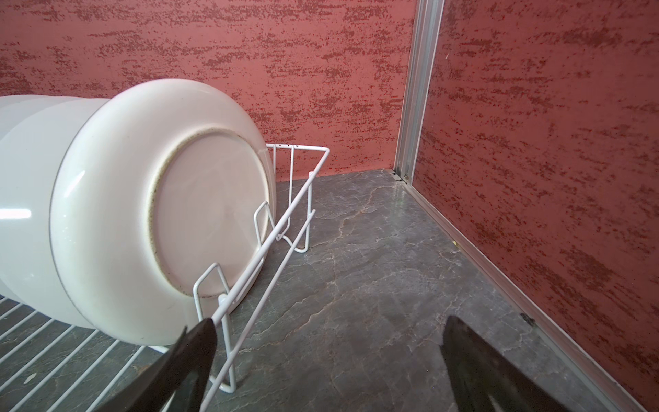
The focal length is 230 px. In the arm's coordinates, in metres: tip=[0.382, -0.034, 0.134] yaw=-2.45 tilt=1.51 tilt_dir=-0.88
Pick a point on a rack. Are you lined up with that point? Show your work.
Rack: at (232, 295)
Going straight down, the gripper lands: below the image
Offset right in the image ≈ -0.049 m
Offset up in the image ≈ 0.027 m
Image right, in the arm's axes = (cos(yaw), sin(yaw)) = (cos(-2.45), sin(-2.45)) = (-0.770, -0.638)
Image up, in the arm's axes = (-sin(yaw), cos(yaw)) = (0.638, -0.770)
Move = offset right × image right + offset up × image up = -0.049 × (-0.770, -0.638) + 0.027 × (0.638, -0.770) = (0.055, 0.010) m
Goal = tip + move = (0.382, -0.034) + (0.055, 0.010) = (0.437, -0.024) m
Distance to move = √(0.055² + 0.010²) = 0.056 m
Lined up (within 0.02 m)? 0.056 ≥ 0.02, so no
